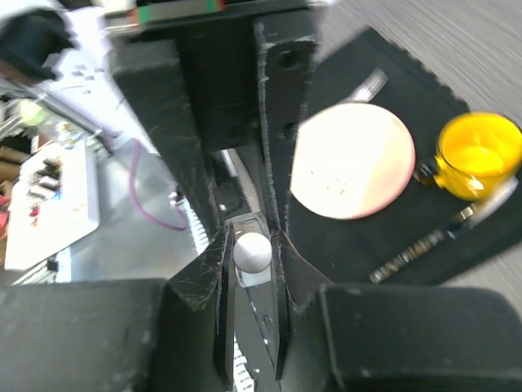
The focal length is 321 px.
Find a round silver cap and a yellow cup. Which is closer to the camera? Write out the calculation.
Round silver cap: at (251, 251), depth ≈ 12.2 cm
Yellow cup: at (477, 155), depth ≈ 44.2 cm
Comparison: 12.2 < 44.2
Answer: round silver cap
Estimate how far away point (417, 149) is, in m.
0.492
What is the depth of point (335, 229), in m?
0.503
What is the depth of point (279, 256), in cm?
10.5
